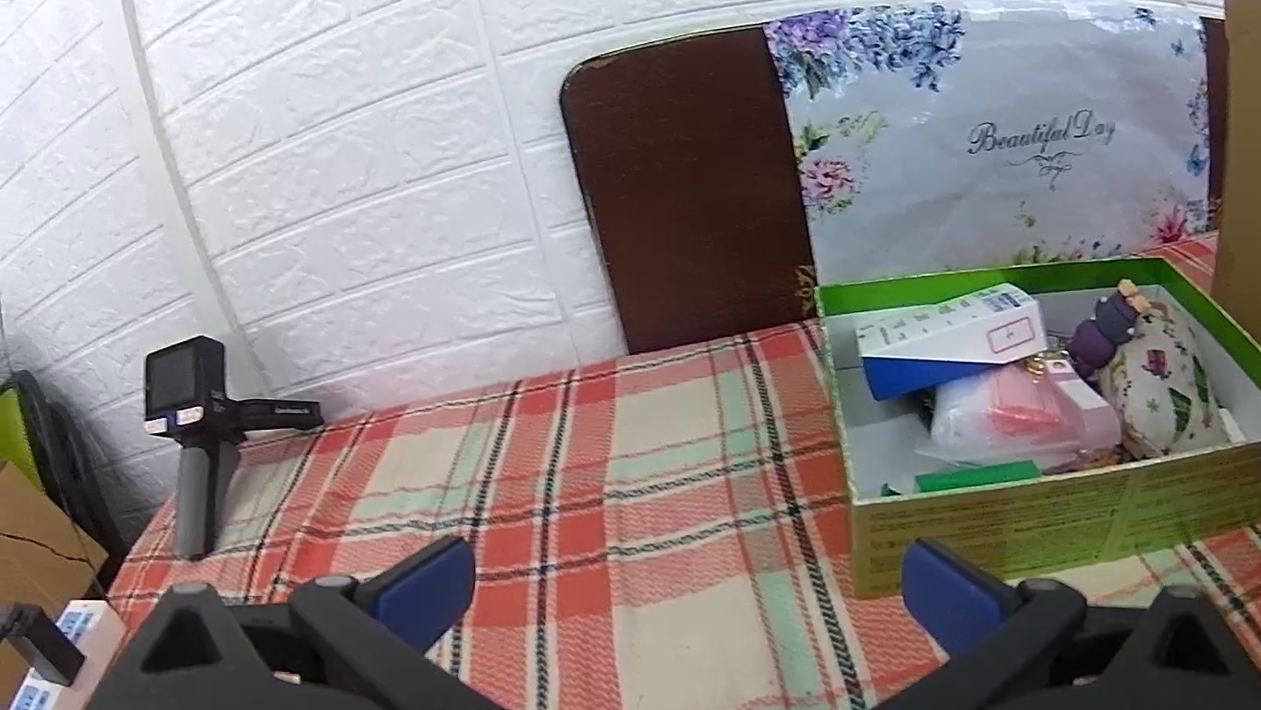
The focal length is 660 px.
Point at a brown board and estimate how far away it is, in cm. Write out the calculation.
Position in the image: (695, 192)
Opposite edges: (587, 212), (795, 165)
Size in the image = √((795 − 587)² + (212 − 165)²) = 213 px
Real size ≈ 16.7 cm
Depth = focal length × real size / size in the image = 660 × 16.7 / 213 = 51.7 cm
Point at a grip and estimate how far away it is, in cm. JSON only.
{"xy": [190, 403], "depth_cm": 41.9}
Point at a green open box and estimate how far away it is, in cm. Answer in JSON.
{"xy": [1037, 522], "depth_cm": 26.0}
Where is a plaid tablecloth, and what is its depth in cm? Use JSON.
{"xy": [633, 474], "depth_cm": 41.5}
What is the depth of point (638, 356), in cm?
55.0
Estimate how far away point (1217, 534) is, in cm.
25.9
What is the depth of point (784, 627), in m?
0.292
